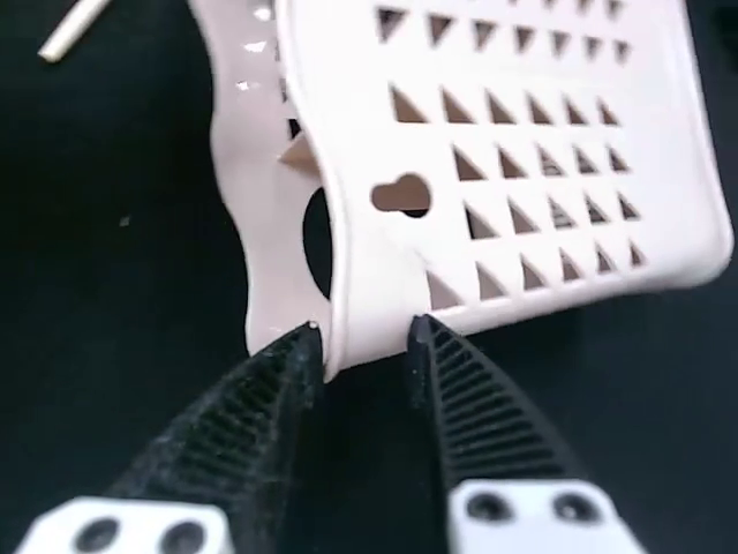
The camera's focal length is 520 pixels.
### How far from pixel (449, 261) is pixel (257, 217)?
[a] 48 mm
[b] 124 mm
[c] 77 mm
[c] 77 mm

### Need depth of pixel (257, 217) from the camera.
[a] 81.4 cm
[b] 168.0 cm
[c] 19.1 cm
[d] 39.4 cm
[c] 19.1 cm

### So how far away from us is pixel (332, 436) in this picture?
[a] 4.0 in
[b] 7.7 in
[b] 7.7 in

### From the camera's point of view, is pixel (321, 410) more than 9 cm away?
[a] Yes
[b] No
[a] Yes

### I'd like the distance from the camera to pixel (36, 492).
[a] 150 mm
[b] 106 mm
[a] 150 mm

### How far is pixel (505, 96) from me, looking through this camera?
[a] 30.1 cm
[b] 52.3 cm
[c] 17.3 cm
[c] 17.3 cm

